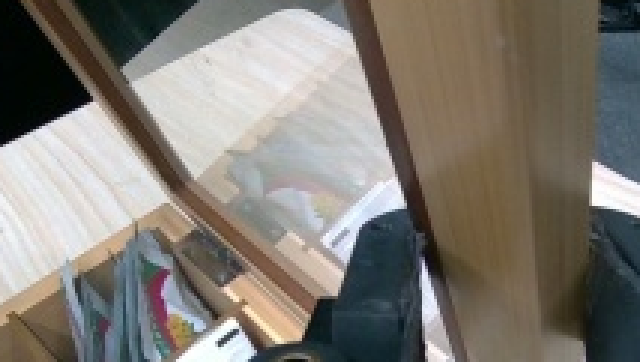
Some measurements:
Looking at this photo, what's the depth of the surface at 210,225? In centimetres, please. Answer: 30.3 cm.
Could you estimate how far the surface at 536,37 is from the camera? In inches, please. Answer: Maybe 2.4 in.
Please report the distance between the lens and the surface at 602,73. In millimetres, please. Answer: Estimated at 1454 mm.
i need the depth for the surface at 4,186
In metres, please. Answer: I'd estimate 0.487 m.
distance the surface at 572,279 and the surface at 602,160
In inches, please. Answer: My estimate is 50.7 in.
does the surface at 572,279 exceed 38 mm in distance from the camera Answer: Yes
